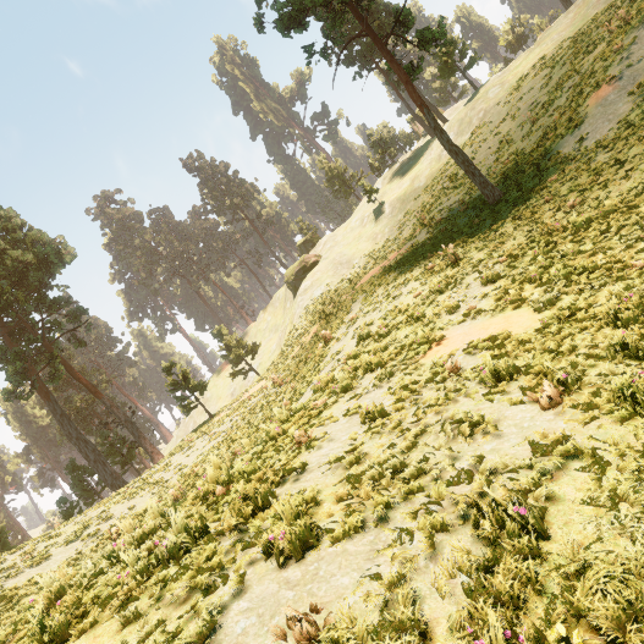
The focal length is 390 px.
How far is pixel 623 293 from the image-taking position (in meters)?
7.30

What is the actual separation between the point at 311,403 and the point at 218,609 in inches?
285

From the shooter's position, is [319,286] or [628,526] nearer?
[628,526]

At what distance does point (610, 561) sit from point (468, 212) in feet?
72.0

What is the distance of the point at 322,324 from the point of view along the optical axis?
29.5m

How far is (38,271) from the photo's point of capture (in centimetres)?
3523

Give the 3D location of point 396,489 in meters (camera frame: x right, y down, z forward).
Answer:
(0.89, 1.98, 4.75)

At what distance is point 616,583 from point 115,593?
5.05 metres

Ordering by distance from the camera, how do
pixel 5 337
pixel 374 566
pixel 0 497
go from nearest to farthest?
1. pixel 374 566
2. pixel 5 337
3. pixel 0 497

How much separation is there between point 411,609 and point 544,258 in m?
10.9

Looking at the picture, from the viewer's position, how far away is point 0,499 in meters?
70.3

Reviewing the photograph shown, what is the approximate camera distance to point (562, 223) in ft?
39.2

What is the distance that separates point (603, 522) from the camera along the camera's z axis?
3.45 meters

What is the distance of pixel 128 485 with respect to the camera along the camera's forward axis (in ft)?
73.3

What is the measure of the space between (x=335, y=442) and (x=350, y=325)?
10371 millimetres

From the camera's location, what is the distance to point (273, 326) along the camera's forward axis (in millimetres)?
63327

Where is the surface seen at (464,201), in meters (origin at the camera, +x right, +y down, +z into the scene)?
(8.57, -7.27, 22.94)

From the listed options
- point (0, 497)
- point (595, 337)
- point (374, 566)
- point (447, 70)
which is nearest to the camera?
point (374, 566)

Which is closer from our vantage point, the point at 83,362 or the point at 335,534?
the point at 335,534

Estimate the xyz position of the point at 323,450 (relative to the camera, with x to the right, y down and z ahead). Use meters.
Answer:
(0.03, 2.24, 6.99)

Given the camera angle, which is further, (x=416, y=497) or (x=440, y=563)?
(x=416, y=497)

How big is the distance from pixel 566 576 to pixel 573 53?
32187 mm

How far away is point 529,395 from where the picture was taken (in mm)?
5762
